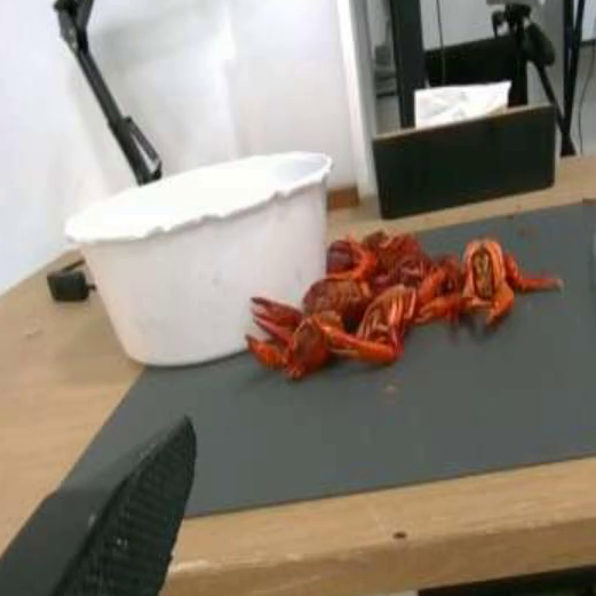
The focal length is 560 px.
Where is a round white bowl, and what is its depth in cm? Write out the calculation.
Position in the image: (200, 252)
Edges: (100, 294), (326, 228)
Size in the image = √((326 − 100)² + (294 − 228)²) = 235 px
Actual size ≈ 18.5 cm
Depth = focal length × actual size / size in the image = 560 × 18.5 / 235 = 44.1 cm
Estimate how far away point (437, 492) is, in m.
0.280
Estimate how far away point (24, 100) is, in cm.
81.1
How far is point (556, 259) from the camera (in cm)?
50.3
